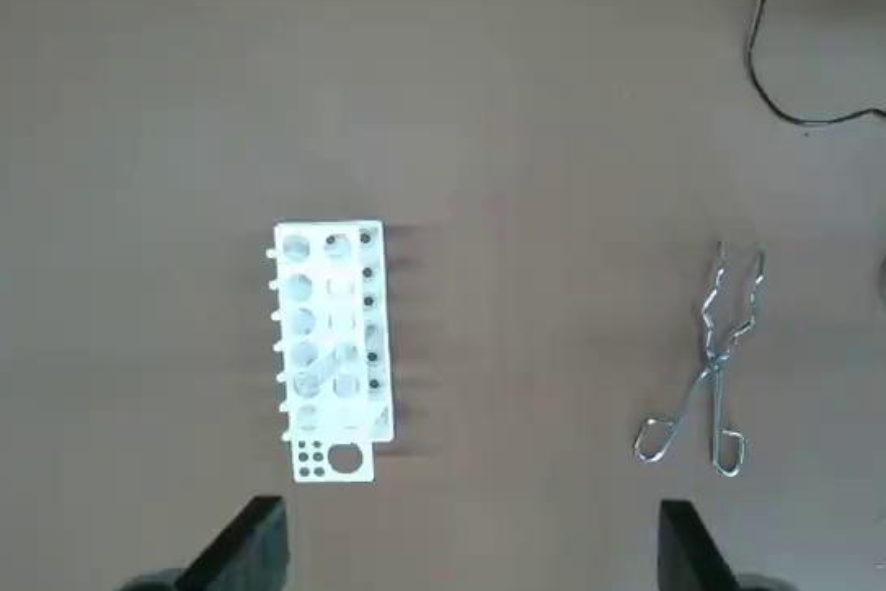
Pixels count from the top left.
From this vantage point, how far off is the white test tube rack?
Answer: 21.0 inches
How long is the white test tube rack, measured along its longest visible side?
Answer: 8.7 inches
